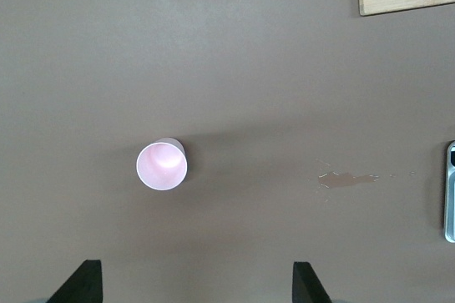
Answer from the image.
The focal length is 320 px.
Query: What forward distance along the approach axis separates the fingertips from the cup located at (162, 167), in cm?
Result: Roughly 39.4 centimetres.
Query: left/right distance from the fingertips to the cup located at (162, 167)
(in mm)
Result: Something like 89 millimetres to the left.
